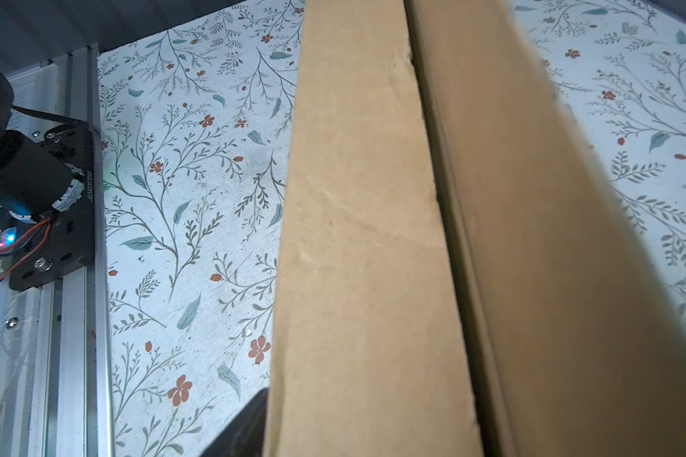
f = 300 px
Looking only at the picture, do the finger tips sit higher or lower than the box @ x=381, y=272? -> lower
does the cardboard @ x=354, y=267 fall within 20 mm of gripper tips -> no
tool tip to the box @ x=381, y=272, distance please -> 0.044 m
